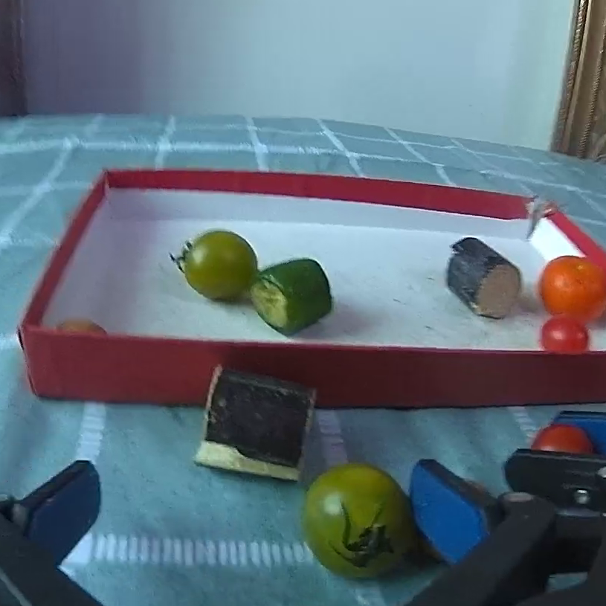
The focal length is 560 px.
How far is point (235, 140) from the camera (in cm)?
54.4
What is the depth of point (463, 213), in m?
0.375
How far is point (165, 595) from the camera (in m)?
0.147
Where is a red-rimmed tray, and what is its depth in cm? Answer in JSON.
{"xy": [387, 291], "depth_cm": 30.3}
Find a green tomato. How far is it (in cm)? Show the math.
Position in the image: (218, 264)
Edge pixels: (188, 284), (251, 246)
Apparent size = √((251 - 188)² + (284 - 246)²) = 74 px
Physical size ≈ 3.6 cm
Distance = focal length × physical size / apparent size = 560 × 3.6 / 74 = 27.2 cm
